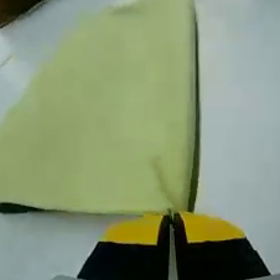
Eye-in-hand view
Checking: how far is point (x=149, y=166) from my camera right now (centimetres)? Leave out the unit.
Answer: 15.8
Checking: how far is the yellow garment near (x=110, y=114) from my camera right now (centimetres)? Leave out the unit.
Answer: 21.1
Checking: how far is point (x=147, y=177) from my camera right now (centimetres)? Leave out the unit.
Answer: 15.2
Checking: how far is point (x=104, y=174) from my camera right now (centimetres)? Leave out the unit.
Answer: 16.9
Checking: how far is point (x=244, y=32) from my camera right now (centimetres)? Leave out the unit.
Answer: 23.5
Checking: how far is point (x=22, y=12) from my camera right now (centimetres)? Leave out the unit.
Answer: 81.9
